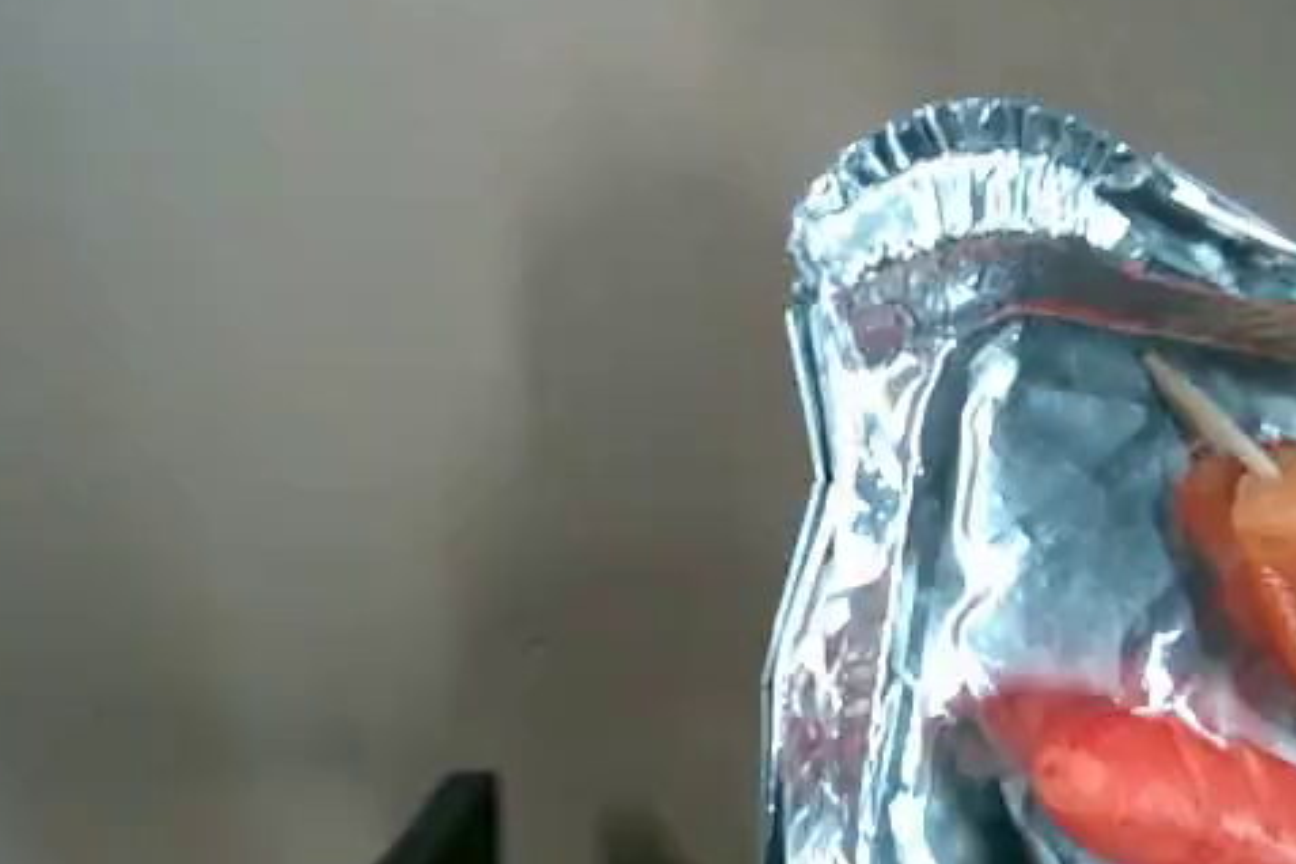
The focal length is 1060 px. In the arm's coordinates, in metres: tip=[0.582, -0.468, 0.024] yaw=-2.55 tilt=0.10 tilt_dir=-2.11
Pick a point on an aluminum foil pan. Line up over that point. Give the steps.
Aluminum foil pan: pixel (995, 254)
Going straight down, the gripper lands at: (728, 753)
Offset right in the image ≈ 0.035 m
Offset up in the image ≈ 0.080 m
Image right, in the arm's axes = (cos(yaw), sin(yaw)) = (cos(-2.55), sin(-2.55)) = (-0.830, -0.558)
Image up, in the arm's axes = (-sin(yaw), cos(yaw)) = (0.558, -0.830)
Move = offset right × image right + offset up × image up = 0.035 × (-0.830, -0.558) + 0.080 × (0.558, -0.830) = (0.016, -0.086) m
Goal = tip + move = (0.582, -0.468) + (0.016, -0.086) = (0.598, -0.554) m
Distance to move = √(0.016² + (-0.086)²) = 0.087 m
Already lined up (within 0.02 m)? 0.087 ≥ 0.02, so no
